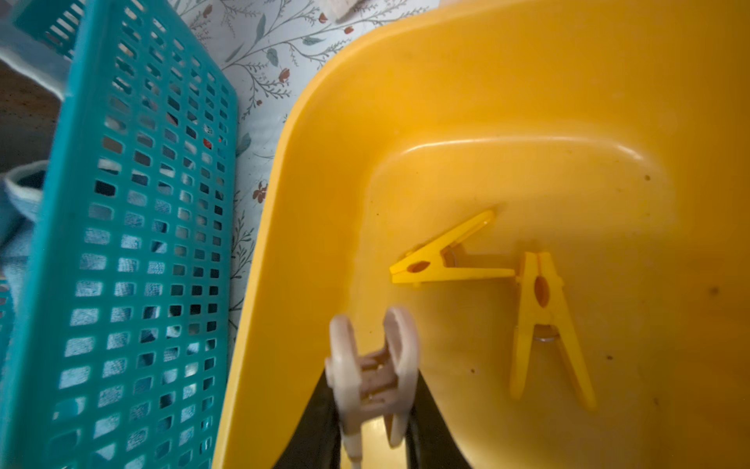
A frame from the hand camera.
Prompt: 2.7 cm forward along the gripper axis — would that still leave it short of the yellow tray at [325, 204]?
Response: Yes

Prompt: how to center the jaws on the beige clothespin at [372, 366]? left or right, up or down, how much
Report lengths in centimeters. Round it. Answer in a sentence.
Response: Translate 0 cm left and 2 cm up.

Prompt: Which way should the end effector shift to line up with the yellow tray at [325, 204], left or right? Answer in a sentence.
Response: Pretty sure it's left.

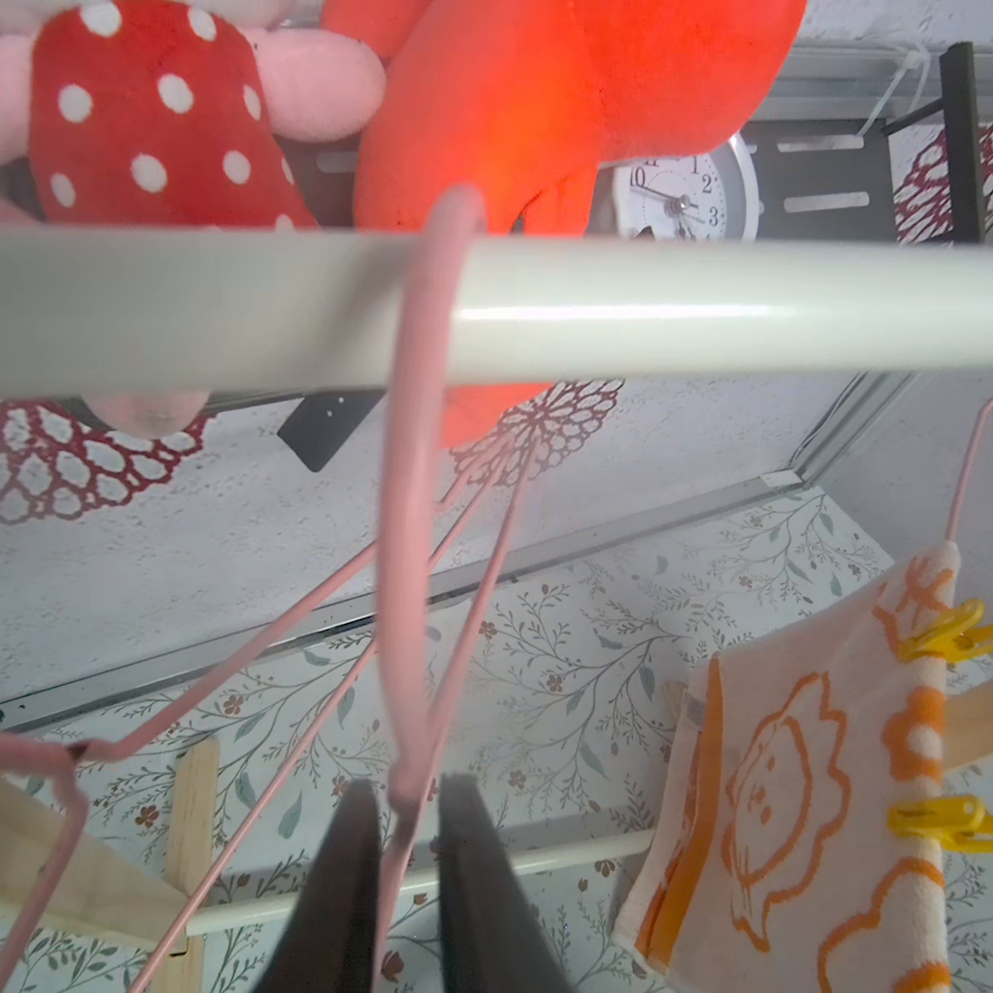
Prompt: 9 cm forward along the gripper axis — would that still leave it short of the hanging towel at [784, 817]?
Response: Yes

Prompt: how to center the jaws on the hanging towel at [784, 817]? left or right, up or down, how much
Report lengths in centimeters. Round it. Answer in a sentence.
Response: Translate 22 cm right and 23 cm down.

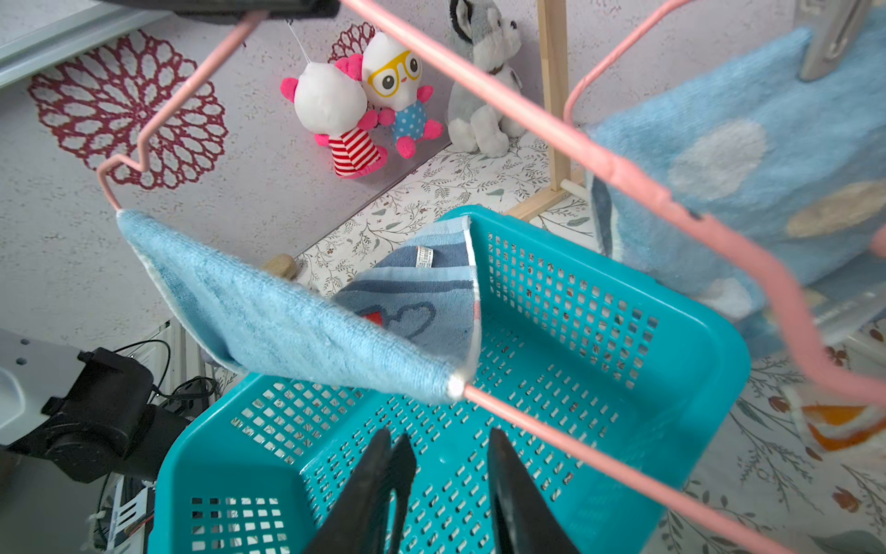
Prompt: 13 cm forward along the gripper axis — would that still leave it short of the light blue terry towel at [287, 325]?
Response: No

